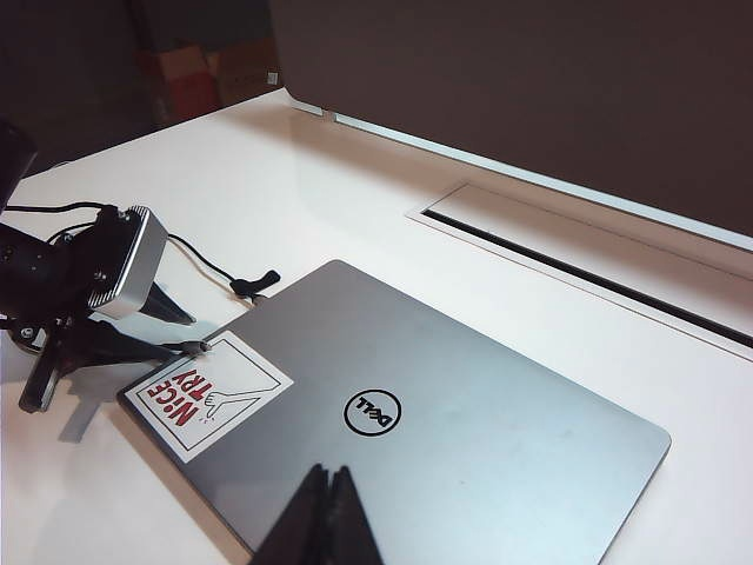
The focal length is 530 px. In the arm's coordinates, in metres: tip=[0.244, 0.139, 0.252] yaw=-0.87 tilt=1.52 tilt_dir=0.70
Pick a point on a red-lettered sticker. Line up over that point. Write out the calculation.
Red-lettered sticker: pixel (202, 397)
Going straight down, the gripper lands: below the image
Gap right in the image ≈ -0.131 m
Gap up in the image ≈ 0.215 m
Image right, in the arm's axes = (cos(yaw), sin(yaw)) = (cos(-0.87), sin(-0.87)) = (0.645, -0.764)
Image up, in the arm's axes = (-sin(yaw), cos(yaw)) = (0.764, 0.645)
Move = gap right × image right + gap up × image up = -0.131 × (0.645, -0.764) + 0.215 × (0.764, 0.645) = (0.080, 0.239) m
New position = tip + move = (0.244, 0.139) + (0.080, 0.239) = (0.324, 0.378) m
Distance to move = √(0.080² + 0.239²) = 0.252 m
Lined up before the move (within 0.02 m)? 0.252 ≥ 0.02, so no
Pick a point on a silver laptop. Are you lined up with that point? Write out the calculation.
Silver laptop: pixel (482, 458)
Going straight down, the gripper lands: below the image
Gap right in the image ≈ 0.065 m
Gap up in the image ≈ 0.160 m
Image right, in the arm's axes = (cos(yaw), sin(yaw)) = (cos(-0.87), sin(-0.87)) = (0.645, -0.764)
Image up, in the arm's axes = (-sin(yaw), cos(yaw)) = (0.764, 0.645)
Move = gap right × image right + gap up × image up = 0.065 × (0.645, -0.764) + 0.160 × (0.764, 0.645) = (0.164, 0.054) m
New position = tip + move = (0.244, 0.139) + (0.164, 0.054) = (0.408, 0.193) m
Distance to move = √(0.164² + 0.054²) = 0.173 m
Lined up (within 0.02 m)? 0.173 ≥ 0.02, so no
